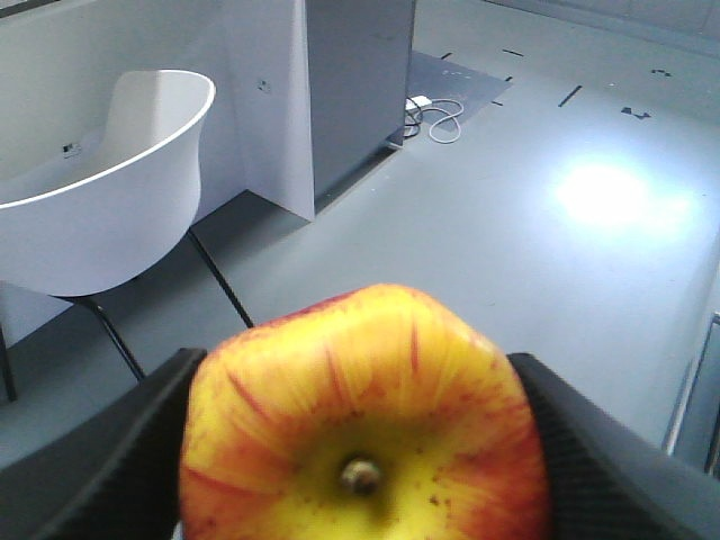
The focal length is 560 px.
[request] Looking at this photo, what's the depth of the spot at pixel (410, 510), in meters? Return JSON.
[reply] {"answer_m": 0.091}
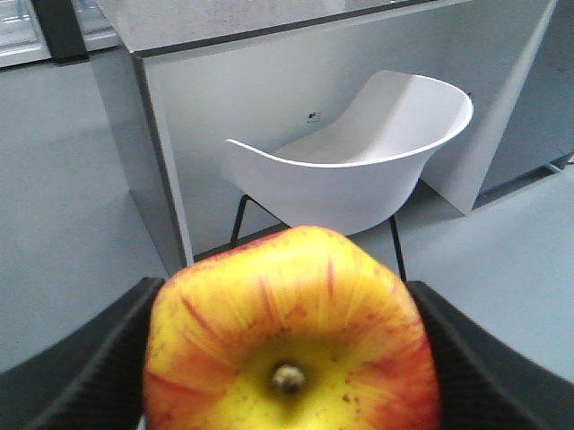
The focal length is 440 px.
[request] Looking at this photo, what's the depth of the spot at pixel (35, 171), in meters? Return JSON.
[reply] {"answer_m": 1.900}
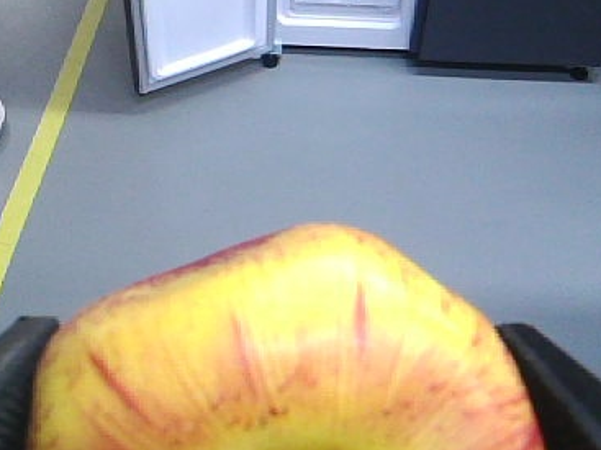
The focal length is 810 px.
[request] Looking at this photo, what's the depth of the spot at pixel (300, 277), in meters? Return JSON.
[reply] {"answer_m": 0.096}
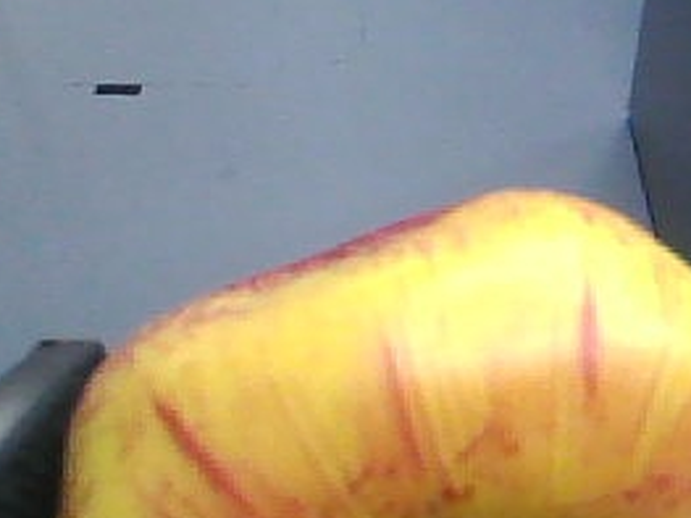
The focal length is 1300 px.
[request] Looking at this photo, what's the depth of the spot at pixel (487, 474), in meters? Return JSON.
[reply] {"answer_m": 0.089}
